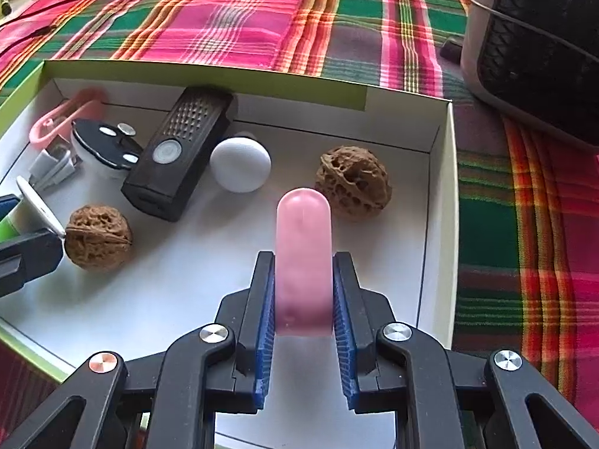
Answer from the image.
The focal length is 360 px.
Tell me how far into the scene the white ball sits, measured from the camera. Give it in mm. Around 145 millimetres.
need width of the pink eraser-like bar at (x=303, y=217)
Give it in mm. Around 17 millimetres.
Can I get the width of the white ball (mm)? Around 25 millimetres.
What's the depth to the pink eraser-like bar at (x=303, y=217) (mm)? Around 114 millimetres.
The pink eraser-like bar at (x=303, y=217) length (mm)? Around 47 millimetres.
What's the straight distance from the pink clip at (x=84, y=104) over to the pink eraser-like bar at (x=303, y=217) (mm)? Around 155 millimetres.
